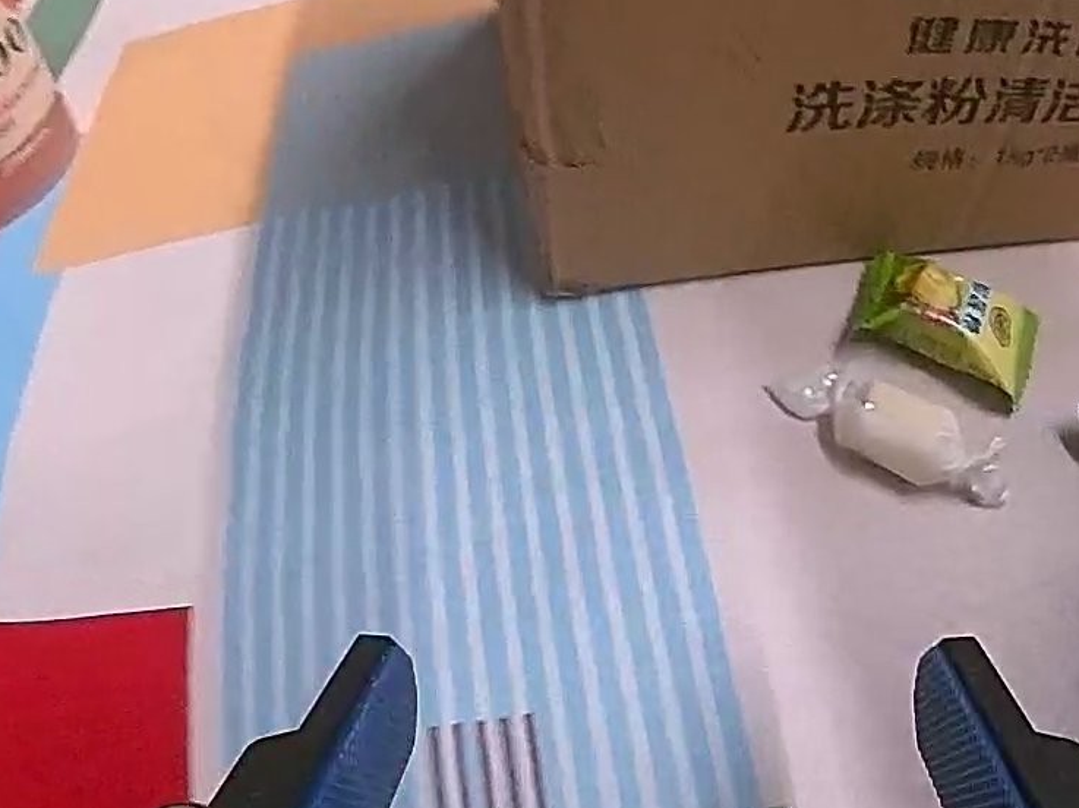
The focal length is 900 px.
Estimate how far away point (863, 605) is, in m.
0.17
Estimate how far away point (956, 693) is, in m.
0.10
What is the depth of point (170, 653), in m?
0.16
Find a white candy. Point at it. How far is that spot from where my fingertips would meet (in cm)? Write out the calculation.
Where the fingertips would meet: pixel (663, 654), depth ≈ 13.1 cm
White candy: pixel (914, 438), depth ≈ 17.8 cm
Forward = object depth - fingertip depth = 17.8 - 13.1 = 4.7 cm
Right of the fingertips ≈ 5.1 cm
Down from the fingertips ≈ -3.1 cm
Distance = sqrt(forward^2 + right^2 + down^2) = sqrt(4.7^2 + 5.1^2 + (-3.1)^2) = 7.6 cm
